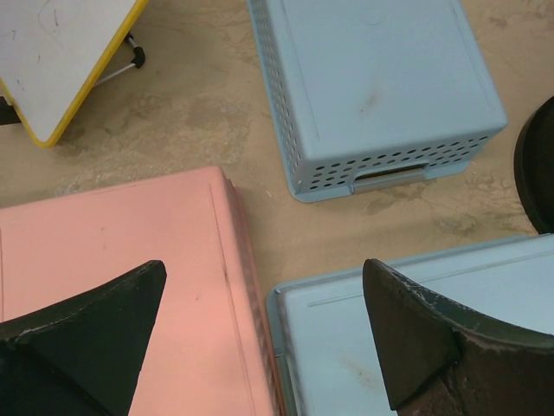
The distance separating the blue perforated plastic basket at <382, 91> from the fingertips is 22.3 cm.
